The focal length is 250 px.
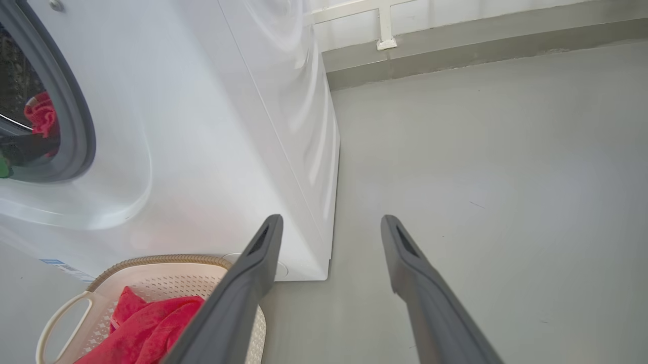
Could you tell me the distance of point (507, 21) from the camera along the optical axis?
867 mm

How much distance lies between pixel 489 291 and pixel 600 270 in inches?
6.31

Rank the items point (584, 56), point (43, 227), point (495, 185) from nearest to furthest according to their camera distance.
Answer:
point (43, 227) → point (495, 185) → point (584, 56)

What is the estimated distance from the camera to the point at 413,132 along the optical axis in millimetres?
663

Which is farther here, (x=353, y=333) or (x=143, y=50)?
(x=353, y=333)

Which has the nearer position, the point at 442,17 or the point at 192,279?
the point at 192,279

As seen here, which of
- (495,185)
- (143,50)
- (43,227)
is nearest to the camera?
(143,50)

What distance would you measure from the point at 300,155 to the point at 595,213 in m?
0.492

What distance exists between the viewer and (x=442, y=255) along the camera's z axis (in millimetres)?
415

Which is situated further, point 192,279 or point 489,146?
point 489,146

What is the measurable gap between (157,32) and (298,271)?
0.339 meters

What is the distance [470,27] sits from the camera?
2.985 feet

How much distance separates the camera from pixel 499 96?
0.680m

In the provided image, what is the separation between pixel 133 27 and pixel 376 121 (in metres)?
0.652

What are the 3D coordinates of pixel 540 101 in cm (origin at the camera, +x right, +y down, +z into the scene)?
(56.0, -20.3, 62.3)

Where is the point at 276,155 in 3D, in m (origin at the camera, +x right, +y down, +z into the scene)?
(-0.048, -0.026, 0.263)

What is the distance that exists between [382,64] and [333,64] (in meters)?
0.182

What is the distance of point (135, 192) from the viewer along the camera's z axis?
0.982ft

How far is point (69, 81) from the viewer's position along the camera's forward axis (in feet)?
0.669

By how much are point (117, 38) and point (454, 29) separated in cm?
109.9

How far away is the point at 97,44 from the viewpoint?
0.579ft

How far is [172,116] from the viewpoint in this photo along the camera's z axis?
0.649 feet

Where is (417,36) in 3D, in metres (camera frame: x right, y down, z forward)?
(0.369, -0.559, 0.955)
